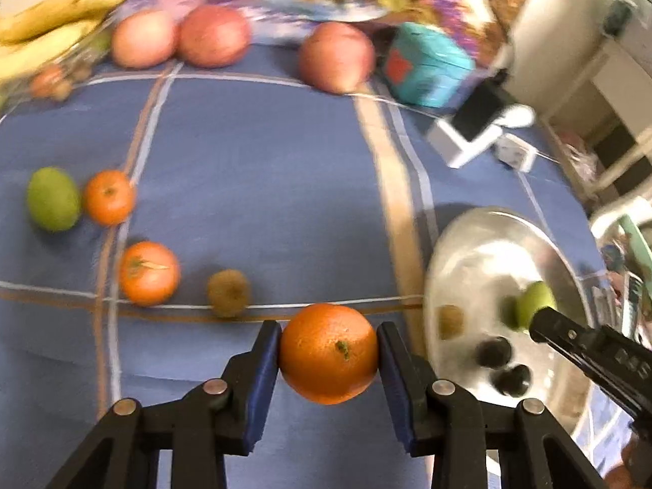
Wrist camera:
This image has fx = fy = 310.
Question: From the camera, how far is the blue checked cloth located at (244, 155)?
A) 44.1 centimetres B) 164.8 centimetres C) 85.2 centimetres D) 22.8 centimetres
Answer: D) 22.8 centimetres

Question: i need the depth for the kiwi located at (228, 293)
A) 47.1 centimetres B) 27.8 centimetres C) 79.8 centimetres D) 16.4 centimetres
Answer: D) 16.4 centimetres

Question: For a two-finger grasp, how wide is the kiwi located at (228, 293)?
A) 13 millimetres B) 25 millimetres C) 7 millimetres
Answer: B) 25 millimetres

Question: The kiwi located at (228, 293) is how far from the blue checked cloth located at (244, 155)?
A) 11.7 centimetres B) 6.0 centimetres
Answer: A) 11.7 centimetres

